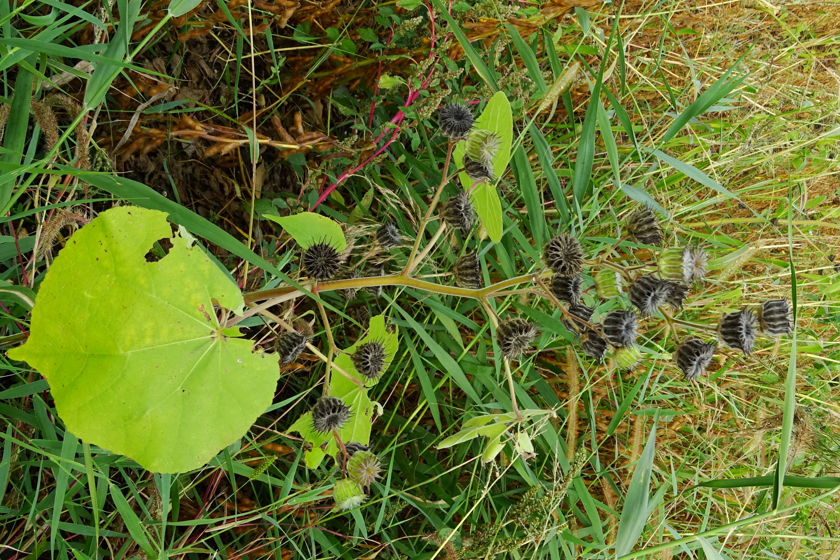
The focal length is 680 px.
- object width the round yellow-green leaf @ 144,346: 116 mm
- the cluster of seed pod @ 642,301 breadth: 85 mm
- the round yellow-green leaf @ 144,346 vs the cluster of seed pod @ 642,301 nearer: the round yellow-green leaf
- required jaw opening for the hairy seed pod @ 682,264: 18 mm
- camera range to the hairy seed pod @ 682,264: 354 mm
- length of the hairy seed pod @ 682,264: 26 mm
